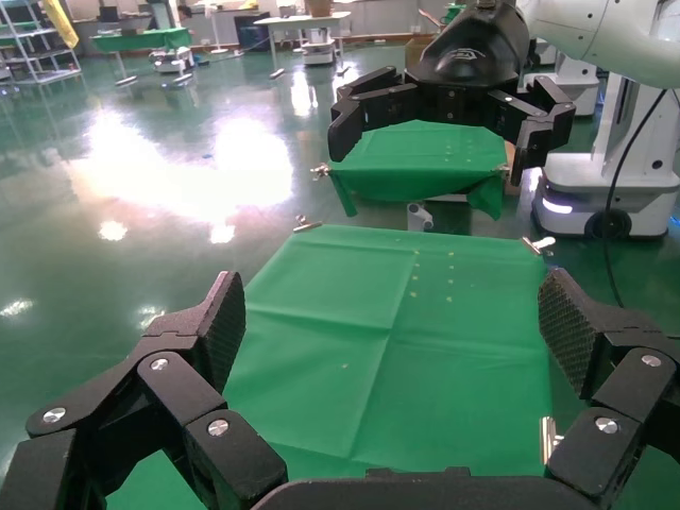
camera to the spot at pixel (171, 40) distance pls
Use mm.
6353 mm
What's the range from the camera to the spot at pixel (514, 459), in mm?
619 mm
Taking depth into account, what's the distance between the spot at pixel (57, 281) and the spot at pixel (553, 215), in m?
2.56 m
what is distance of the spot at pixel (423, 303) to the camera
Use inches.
36 in
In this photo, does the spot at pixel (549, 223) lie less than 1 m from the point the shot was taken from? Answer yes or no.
no
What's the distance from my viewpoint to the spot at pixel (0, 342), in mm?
2000 mm
